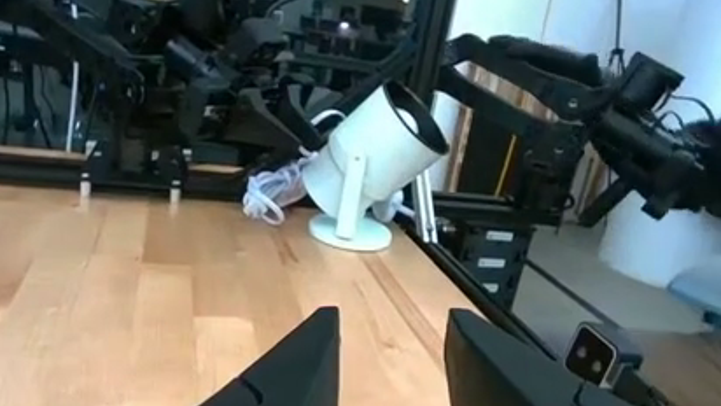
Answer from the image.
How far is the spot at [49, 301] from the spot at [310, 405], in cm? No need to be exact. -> 45cm
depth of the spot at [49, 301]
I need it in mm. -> 441mm
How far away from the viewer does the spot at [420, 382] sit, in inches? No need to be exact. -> 17in
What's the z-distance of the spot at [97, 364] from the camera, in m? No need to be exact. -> 0.38m
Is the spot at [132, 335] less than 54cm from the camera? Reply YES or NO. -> YES
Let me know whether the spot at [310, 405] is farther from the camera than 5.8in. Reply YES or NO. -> NO
